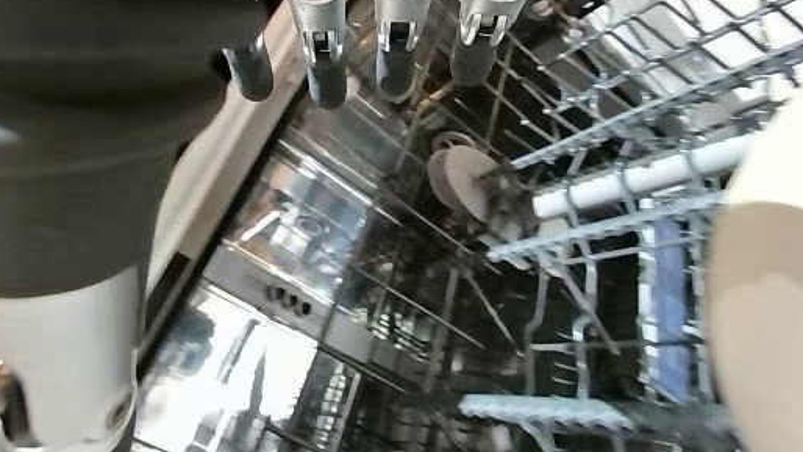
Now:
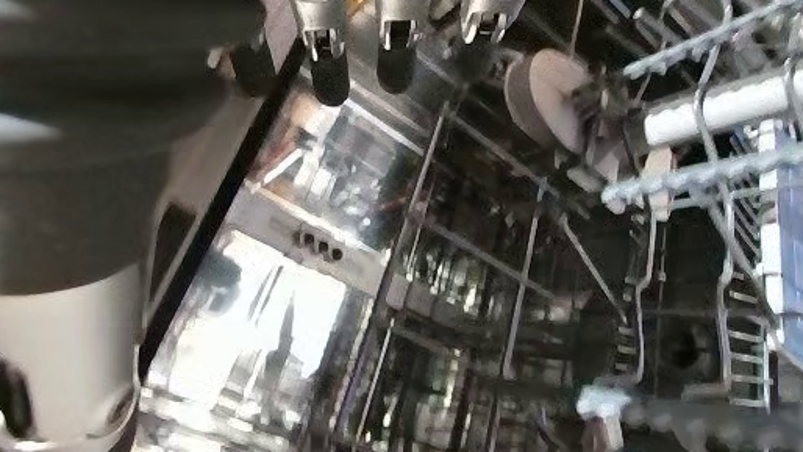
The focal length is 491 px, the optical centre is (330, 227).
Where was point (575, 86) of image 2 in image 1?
[483, 172]
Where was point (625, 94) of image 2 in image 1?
[517, 180]
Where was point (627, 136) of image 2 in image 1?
[521, 211]
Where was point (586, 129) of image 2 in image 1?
[491, 203]
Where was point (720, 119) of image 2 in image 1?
[586, 201]
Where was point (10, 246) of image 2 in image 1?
on the gripper
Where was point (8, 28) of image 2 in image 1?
on the gripper
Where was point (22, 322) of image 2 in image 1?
on the gripper
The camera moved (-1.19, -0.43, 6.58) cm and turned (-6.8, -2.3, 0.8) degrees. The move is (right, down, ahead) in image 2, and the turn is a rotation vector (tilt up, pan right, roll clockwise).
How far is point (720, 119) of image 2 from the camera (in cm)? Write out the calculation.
In image 1: (586, 201)
Lens distortion: small
Without the rotation = (586, 201) rotated by (6.8, 2.3, -0.8) degrees = (615, 137)
Disparity in x = 615 - 720 = -105 px
Pixels from centre = 615 - 330 = 285 px
Depth = (focal length * move right - pixels from centre * move ahead) / disparity = (491 * (-1.19) - 285 * 6.58) / (-105) = (-584.29 - 1875.3) / (-105) = -2459.59 / (-105) = 23.4 cm
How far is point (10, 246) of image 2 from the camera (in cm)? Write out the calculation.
In image 1: it moves with the camera, so can't triangulate
Estimated depth ~ 5.4 cm
